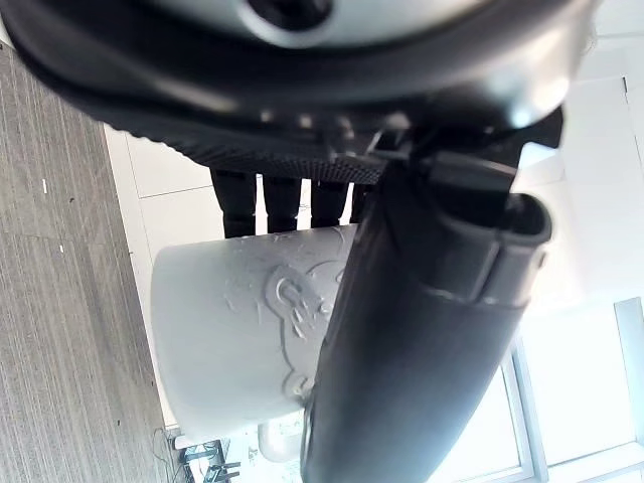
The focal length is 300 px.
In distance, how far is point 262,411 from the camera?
9.3 centimetres

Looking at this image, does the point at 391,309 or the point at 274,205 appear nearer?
the point at 391,309

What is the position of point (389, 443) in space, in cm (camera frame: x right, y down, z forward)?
(1.2, 4.3, 6.8)

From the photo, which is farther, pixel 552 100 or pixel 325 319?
pixel 325 319

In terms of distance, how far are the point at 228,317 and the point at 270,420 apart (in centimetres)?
3.4

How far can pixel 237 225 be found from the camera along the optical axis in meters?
0.14

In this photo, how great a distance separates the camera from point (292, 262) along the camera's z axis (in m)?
0.10

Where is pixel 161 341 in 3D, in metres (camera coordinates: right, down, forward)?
(-0.053, 0.027, 0.092)

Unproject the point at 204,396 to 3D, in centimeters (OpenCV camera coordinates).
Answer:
(-3.9, 4.3, 9.0)

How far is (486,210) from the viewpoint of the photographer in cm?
5.3

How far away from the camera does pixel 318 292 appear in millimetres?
98

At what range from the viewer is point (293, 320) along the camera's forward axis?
9.6cm

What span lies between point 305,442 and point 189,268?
2.51 inches

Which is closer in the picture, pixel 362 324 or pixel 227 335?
pixel 362 324

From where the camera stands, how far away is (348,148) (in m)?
0.06

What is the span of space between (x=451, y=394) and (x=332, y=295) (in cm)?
4.6

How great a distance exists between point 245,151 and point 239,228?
0.08 metres

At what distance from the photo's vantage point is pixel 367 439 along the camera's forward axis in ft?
0.23

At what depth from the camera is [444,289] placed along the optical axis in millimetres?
55

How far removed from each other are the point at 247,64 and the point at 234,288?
67mm

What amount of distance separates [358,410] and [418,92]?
64mm
